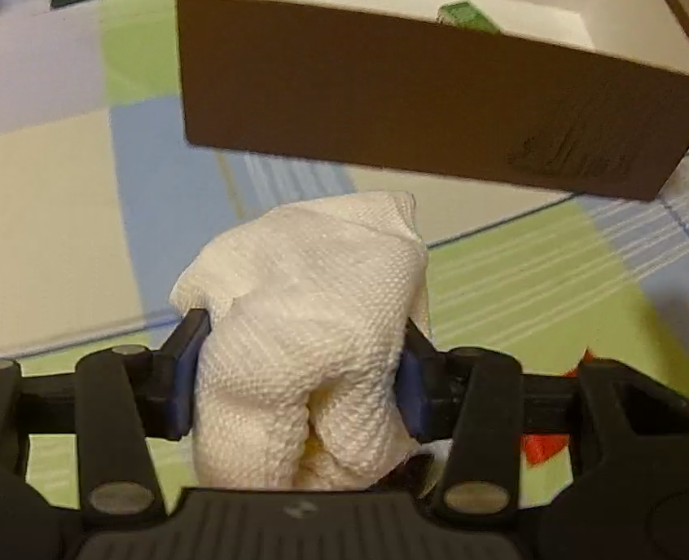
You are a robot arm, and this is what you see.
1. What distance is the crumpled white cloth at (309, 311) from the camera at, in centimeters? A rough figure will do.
13 cm or so.
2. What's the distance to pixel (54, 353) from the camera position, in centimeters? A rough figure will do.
The depth is 30 cm.
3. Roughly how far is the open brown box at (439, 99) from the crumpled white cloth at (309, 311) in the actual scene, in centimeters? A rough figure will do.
Around 25 cm.
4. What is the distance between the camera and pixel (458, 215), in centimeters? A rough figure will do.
Roughly 38 cm.
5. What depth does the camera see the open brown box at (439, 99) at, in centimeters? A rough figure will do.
Roughly 34 cm.
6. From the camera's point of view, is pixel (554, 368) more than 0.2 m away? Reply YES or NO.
YES
